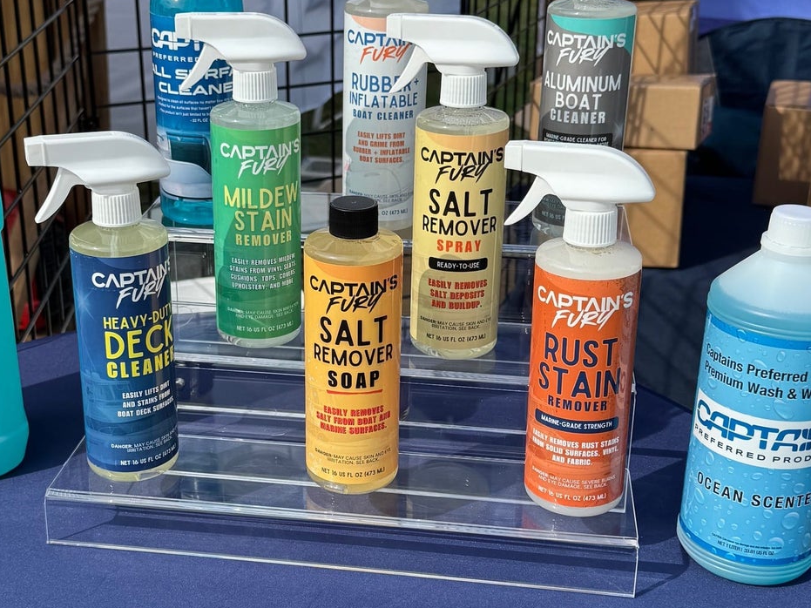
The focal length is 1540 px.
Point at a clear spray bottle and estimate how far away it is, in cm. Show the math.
Position in the image: (580, 322)
Opposite edges: (580, 145), (580, 514)
Span in pixels = 514 − 145 = 369 px
Real span ≈ 23.3 cm
Distance = focal length × real span / span in pixels = 1540 × 23.3 / 369 = 97.2 cm
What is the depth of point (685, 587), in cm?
100.1
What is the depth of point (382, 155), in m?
1.21
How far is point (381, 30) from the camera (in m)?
1.16
